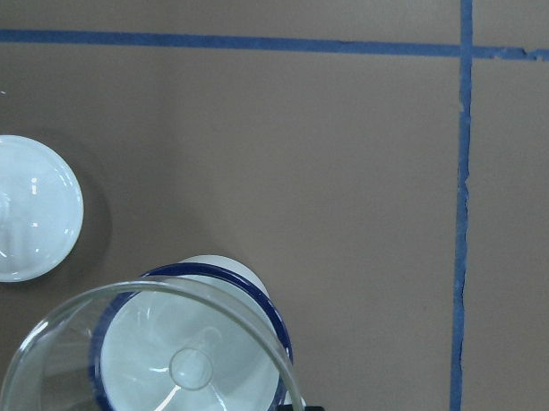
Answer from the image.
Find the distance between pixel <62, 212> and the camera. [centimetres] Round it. It's roughly 30 cm from the lens.
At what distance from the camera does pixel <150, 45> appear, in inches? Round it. Somewhere near 12 in.
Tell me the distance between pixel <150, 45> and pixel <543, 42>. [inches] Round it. About 12 in.
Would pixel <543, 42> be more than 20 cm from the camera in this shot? yes
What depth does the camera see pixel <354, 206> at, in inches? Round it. Maybe 13 in.
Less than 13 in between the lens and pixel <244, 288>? yes
